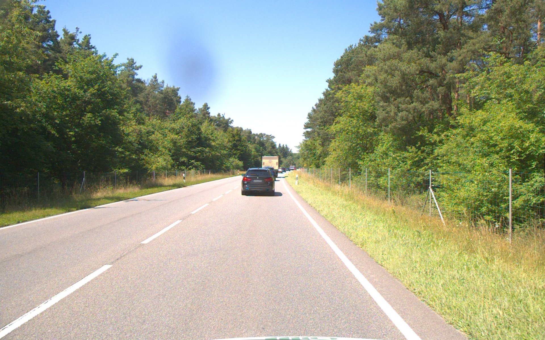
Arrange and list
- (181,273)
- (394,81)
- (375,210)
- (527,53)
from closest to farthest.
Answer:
(181,273), (375,210), (527,53), (394,81)

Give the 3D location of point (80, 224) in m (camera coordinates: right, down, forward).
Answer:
(-5.18, 1.45, 12.09)

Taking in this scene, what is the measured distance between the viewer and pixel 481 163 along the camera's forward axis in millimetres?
15873

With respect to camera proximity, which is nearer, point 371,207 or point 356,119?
point 371,207

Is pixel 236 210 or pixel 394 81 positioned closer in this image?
pixel 236 210

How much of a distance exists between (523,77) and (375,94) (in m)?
13.8

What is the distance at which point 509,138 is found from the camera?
17.7m

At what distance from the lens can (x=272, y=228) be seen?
38.3ft

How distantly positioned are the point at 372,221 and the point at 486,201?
5.21 m

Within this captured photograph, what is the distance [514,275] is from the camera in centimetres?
643

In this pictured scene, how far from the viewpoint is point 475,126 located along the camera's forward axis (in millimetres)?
21917

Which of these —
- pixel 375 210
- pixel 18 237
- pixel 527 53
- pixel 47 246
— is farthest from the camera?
pixel 527 53

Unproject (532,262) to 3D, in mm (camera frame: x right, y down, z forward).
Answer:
(3996, 1427, 7163)

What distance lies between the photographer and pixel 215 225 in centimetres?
1231

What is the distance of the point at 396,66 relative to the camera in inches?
1211

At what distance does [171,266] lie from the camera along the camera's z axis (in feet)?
23.0

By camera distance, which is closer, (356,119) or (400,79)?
(400,79)

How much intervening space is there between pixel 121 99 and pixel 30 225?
23.3m

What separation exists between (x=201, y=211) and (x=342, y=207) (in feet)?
17.4

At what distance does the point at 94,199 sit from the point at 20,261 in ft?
45.4

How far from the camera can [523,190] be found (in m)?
15.1

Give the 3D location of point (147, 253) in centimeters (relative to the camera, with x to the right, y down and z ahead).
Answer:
(-229, 147, 814)

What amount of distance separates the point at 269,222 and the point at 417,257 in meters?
6.25
